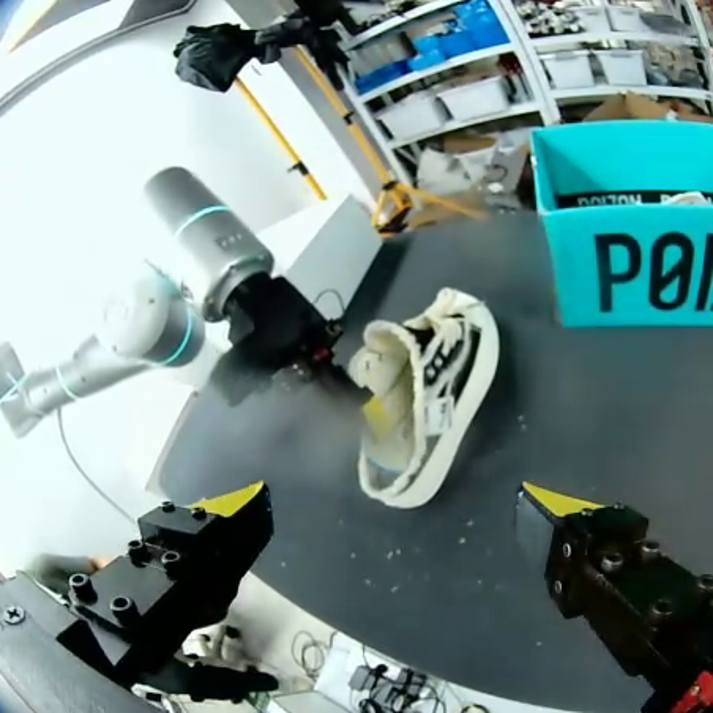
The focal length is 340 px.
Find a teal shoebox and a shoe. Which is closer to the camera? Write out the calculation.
Teal shoebox: at (595, 180), depth ≈ 40.1 cm
Shoe: at (428, 366), depth ≈ 30.5 cm
Depths: 30.5 < 40.1
Closer: shoe
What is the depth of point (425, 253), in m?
0.59
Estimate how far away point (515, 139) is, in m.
1.84
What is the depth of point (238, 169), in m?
1.52
